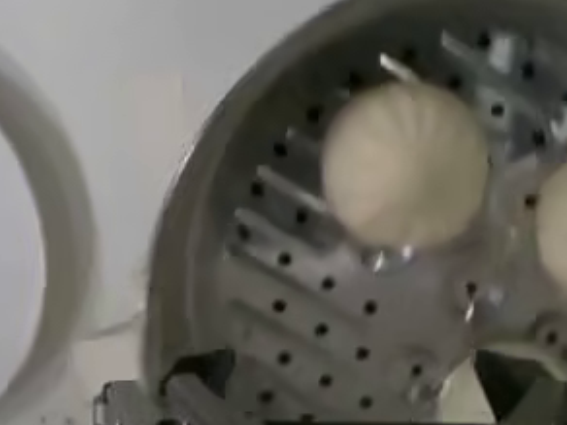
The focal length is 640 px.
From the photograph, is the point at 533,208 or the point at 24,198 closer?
the point at 533,208

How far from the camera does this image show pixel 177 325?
0.294 m

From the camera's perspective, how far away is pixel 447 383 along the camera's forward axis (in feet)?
1.045

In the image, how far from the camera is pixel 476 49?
293 millimetres

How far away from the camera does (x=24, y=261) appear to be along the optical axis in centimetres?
46.0

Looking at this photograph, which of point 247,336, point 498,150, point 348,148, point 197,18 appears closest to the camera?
point 348,148

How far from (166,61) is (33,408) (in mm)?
285

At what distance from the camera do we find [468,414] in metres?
0.297

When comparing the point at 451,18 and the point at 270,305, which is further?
the point at 270,305

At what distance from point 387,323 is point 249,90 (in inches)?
5.96

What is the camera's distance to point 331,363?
33.0 cm

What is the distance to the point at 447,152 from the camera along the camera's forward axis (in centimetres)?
26.3

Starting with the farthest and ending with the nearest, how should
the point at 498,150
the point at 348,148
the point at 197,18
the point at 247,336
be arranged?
the point at 197,18 → the point at 247,336 → the point at 498,150 → the point at 348,148

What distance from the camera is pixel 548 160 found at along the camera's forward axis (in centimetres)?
30.1

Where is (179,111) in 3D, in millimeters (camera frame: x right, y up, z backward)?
(-71, 70, -449)

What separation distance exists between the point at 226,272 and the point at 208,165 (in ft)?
0.190

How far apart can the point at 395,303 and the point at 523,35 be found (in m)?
0.144

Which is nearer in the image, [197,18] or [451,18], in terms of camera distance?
[451,18]

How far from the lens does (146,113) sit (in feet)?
1.477

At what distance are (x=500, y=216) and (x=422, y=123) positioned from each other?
0.252 feet

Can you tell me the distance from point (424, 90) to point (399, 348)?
134 millimetres

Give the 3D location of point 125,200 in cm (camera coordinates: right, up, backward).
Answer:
(-11.2, 0.8, -46.4)

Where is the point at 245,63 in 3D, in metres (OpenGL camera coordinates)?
(-0.025, 0.102, -0.440)
